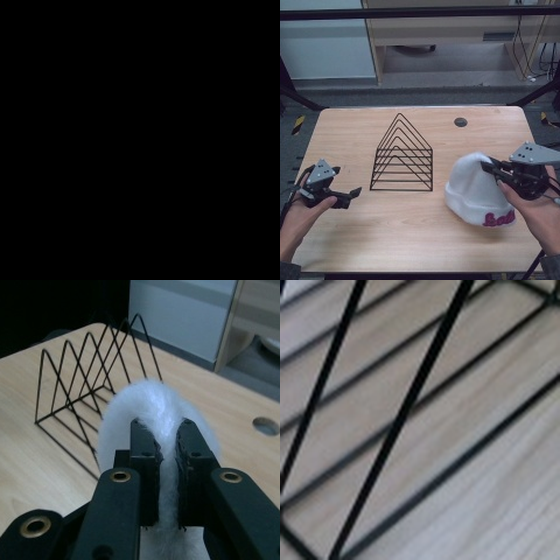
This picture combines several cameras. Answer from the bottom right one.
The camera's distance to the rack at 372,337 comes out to 12 in.
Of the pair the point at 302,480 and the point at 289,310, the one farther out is the point at 289,310.
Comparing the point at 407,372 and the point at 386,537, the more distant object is the point at 407,372.
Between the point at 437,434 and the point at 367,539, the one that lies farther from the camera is the point at 437,434.
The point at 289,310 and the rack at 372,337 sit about 2 in from each other.
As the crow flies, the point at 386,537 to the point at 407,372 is 3 in.
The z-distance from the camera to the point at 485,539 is 9 in.
